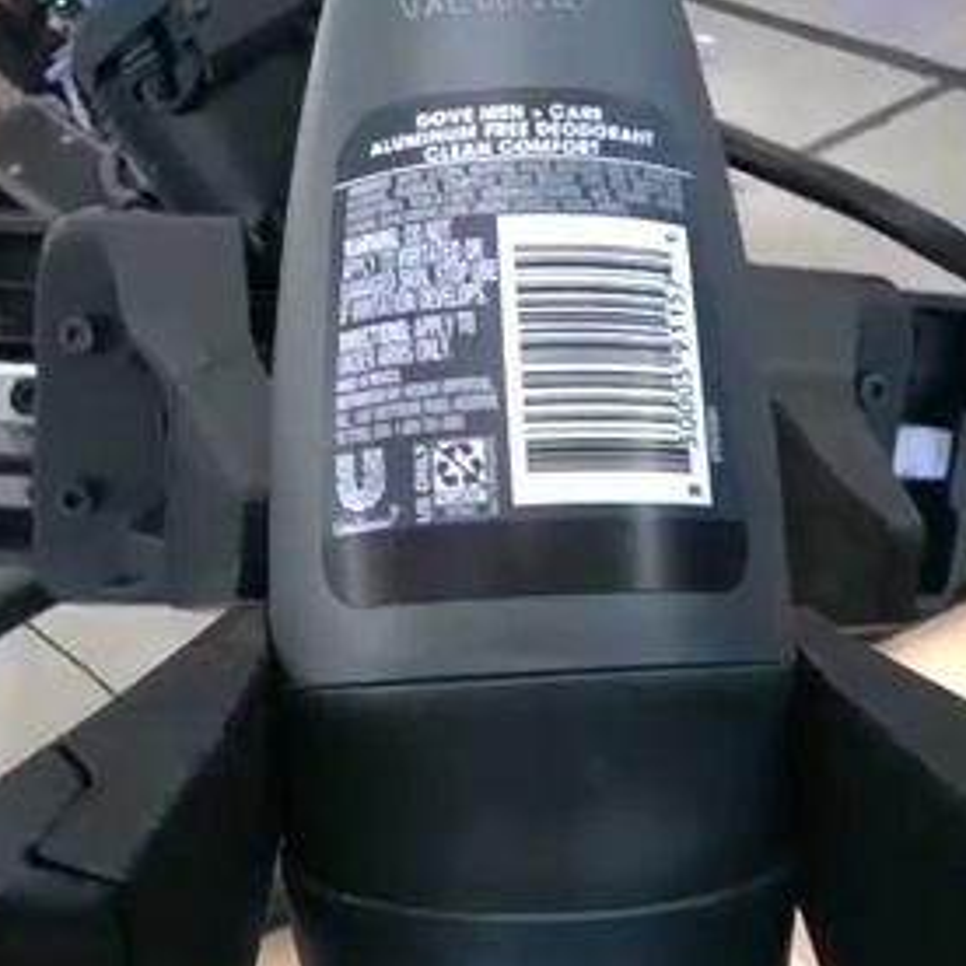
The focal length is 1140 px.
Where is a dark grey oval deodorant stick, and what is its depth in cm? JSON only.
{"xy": [530, 582], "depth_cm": 8.1}
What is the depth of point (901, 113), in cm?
287.8
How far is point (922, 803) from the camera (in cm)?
7.3
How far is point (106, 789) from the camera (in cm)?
6.8
